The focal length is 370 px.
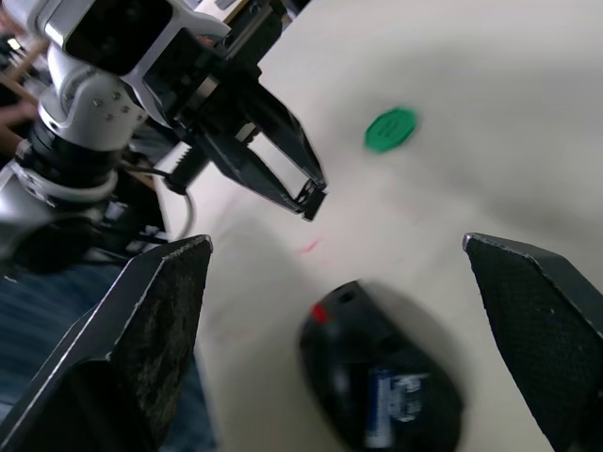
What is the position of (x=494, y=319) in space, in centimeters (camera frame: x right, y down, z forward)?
(4.6, 2.4, 8.9)

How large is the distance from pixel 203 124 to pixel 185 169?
41 mm

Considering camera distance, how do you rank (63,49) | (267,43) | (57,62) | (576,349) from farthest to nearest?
1. (57,62)
2. (267,43)
3. (63,49)
4. (576,349)

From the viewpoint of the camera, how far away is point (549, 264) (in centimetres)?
7.1

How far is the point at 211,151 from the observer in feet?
0.593

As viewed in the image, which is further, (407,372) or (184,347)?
(407,372)

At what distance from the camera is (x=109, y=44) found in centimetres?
16.1

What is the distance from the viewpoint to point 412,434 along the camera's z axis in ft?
0.521

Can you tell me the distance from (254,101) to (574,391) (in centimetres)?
16.0

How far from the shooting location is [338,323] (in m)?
0.202

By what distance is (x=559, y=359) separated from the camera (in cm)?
6.6

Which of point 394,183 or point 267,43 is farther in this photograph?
point 394,183

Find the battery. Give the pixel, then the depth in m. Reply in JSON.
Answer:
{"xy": [384, 404], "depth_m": 0.166}

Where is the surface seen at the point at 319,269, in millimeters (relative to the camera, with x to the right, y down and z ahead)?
(13, 35, 274)

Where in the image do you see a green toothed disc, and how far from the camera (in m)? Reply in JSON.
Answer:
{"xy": [390, 129], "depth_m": 0.310}

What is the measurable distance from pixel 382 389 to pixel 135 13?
198 mm

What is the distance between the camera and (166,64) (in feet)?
0.580

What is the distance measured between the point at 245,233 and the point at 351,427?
0.225m

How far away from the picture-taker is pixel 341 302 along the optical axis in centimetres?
21.4
